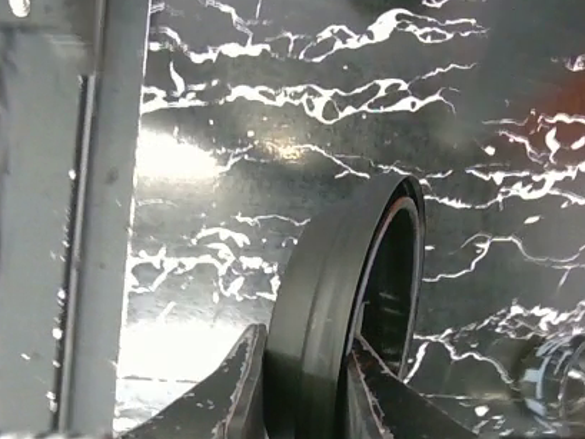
Camera-to-point <120, 65> range, in m? No need to be exact. Use a full sentence.
Answer:
From the viewpoint of this photo, point <120, 65> is 0.43m away.
Estimate how far from the lens point <289, 5> is. Report lengths in m. No need to be exact. Use a full sentence.
Answer:
The scene depth at point <289, 5> is 0.43m.
Find the depth of point <455, 139>. Report lengths in m. No need to be exact. Use a full sentence.
Answer:
The z-distance from the camera to point <455, 139> is 0.42m.
